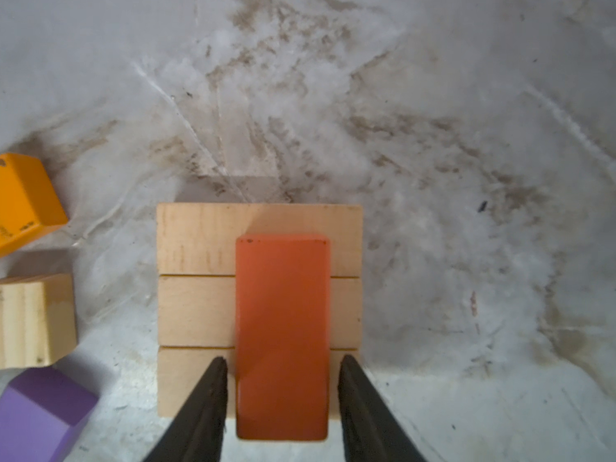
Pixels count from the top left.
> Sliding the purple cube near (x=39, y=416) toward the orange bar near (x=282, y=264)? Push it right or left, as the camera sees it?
Right
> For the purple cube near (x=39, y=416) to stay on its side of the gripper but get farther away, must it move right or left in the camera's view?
Left
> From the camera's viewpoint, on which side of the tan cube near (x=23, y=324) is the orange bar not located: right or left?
Left
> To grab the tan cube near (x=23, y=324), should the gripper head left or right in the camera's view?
Left
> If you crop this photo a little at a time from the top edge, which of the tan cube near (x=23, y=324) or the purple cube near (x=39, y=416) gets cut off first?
The tan cube
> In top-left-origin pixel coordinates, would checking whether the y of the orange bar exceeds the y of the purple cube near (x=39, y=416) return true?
No
